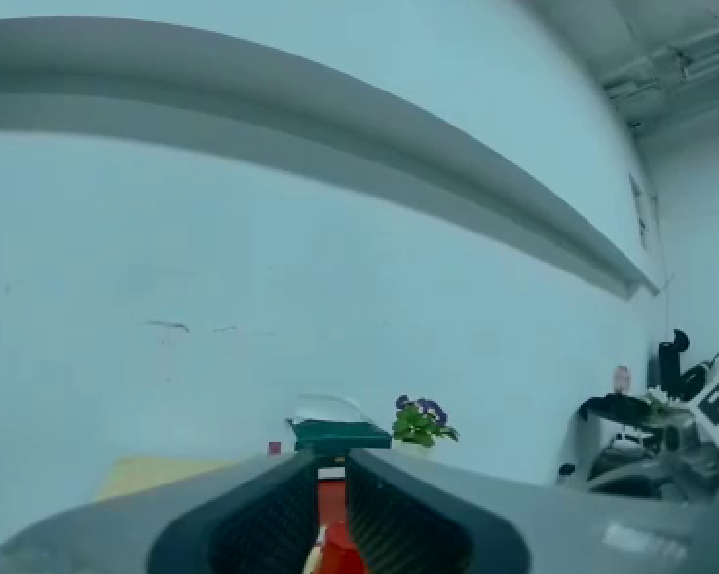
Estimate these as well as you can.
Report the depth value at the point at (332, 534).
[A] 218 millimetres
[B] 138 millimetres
[A] 218 millimetres
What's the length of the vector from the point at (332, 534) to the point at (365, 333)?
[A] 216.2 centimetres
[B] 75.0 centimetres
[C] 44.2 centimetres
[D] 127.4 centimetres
[C] 44.2 centimetres
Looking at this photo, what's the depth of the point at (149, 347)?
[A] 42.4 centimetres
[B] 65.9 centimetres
[A] 42.4 centimetres
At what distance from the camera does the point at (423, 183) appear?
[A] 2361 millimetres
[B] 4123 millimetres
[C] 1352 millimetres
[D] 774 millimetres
[D] 774 millimetres
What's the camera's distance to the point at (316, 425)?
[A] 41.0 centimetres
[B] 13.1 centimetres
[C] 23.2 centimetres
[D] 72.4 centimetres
[A] 41.0 centimetres
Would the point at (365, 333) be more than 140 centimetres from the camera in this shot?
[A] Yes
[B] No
[B] No
